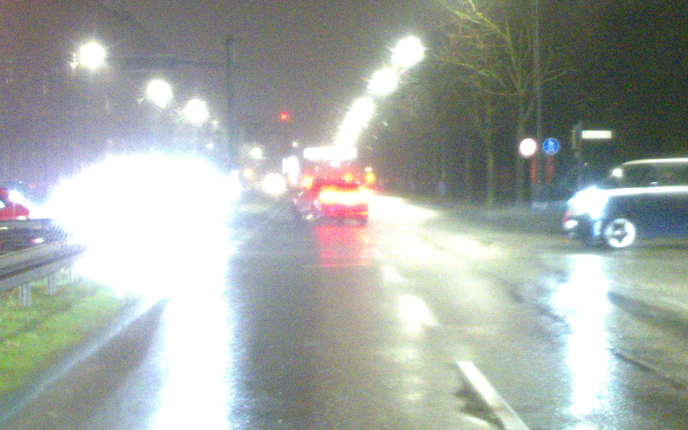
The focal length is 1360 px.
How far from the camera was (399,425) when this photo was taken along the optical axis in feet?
29.1

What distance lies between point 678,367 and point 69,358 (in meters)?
5.03

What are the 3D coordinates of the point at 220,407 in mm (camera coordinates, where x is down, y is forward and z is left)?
(1321, 9378, 852)

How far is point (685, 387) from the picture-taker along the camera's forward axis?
1052cm

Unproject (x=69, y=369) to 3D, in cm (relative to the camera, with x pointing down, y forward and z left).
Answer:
(119, 1047, 212)

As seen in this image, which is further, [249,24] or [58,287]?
[249,24]

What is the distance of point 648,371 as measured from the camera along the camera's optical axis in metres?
11.3

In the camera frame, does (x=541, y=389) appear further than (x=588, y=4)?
No

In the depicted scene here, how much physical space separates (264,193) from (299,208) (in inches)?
45.5

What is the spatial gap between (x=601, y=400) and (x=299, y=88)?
33.1 metres

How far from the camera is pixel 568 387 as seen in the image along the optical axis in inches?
406

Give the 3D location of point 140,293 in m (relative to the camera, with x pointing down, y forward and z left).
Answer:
(0.93, 16.11, 2.41)

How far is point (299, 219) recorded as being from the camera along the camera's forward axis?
42323 millimetres

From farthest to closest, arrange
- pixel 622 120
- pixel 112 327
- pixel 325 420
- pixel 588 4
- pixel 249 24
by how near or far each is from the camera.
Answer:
1. pixel 588 4
2. pixel 622 120
3. pixel 249 24
4. pixel 112 327
5. pixel 325 420

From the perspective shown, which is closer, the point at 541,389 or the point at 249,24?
the point at 541,389

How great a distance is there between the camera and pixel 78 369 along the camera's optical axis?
1076 centimetres

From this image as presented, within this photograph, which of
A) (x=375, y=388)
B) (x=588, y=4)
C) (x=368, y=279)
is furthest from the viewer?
(x=588, y=4)

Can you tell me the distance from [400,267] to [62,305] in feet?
32.6

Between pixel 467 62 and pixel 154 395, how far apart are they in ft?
159

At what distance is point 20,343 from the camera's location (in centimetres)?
1095

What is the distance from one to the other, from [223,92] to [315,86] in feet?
9.43

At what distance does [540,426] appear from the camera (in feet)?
28.6

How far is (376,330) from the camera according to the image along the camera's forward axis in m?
14.0
